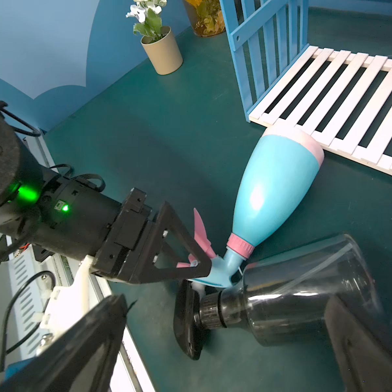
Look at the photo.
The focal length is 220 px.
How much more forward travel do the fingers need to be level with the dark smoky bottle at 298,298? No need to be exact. ~6 cm
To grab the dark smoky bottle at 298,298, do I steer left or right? right
